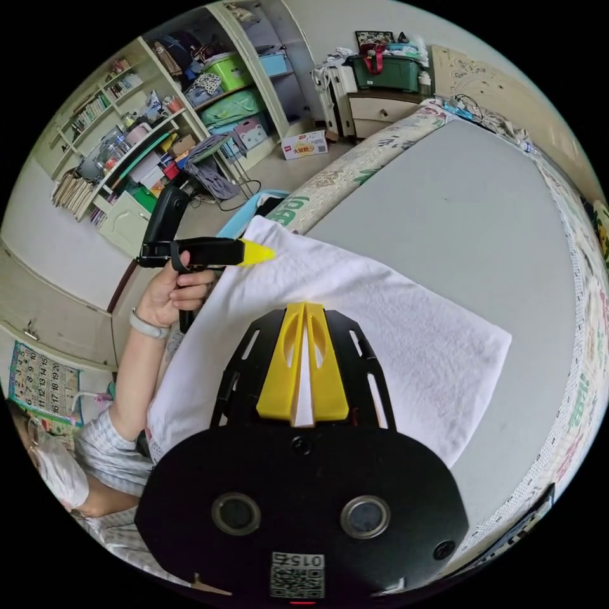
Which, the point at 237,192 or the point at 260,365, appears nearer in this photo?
the point at 260,365

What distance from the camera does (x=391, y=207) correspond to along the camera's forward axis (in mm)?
250

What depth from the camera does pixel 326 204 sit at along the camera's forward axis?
32.6cm

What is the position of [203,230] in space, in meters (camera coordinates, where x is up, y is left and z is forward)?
(0.782, 1.002, 1.556)

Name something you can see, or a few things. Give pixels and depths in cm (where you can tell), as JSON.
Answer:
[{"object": "grey board", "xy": [469, 209]}, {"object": "white short sleeve", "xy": [406, 323], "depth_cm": 17.9}]

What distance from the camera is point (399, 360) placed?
16.9 cm

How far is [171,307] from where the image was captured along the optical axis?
222 mm

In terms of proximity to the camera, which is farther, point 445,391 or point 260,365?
point 445,391

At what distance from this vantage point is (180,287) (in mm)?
212

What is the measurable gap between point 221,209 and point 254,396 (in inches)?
79.99

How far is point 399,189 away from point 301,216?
196 millimetres

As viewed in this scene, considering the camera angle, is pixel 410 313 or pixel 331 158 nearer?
pixel 410 313

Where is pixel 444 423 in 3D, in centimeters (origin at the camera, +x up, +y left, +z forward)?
(-12.6, -15.5, 13.3)

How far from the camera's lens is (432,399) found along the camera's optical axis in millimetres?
148

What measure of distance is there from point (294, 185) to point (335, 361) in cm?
171.0

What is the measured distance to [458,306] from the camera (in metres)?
0.173

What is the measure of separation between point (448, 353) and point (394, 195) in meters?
0.268

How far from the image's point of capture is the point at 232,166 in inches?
62.09
